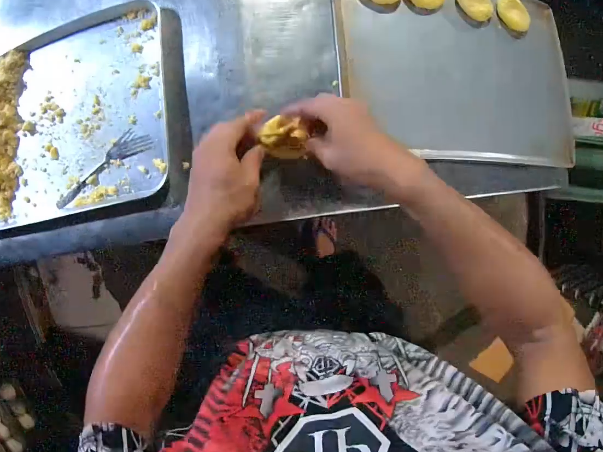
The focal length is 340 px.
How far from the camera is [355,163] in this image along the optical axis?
32.6cm

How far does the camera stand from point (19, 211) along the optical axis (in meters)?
0.396

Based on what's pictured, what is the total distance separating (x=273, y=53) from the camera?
41.5 centimetres

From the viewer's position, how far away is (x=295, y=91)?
0.423 meters

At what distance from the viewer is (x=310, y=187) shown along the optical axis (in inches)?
17.14

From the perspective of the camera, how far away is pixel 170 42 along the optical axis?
38.3cm

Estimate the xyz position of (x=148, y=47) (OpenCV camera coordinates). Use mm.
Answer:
(-213, -255, 391)

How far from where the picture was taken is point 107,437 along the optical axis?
0.746ft

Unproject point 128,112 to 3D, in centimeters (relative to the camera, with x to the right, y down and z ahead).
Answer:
(-23.7, -16.0, 40.1)

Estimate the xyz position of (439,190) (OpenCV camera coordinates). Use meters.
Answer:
(0.140, -0.037, 0.320)

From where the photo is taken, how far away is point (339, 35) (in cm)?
41.8

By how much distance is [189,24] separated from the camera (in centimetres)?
39.3
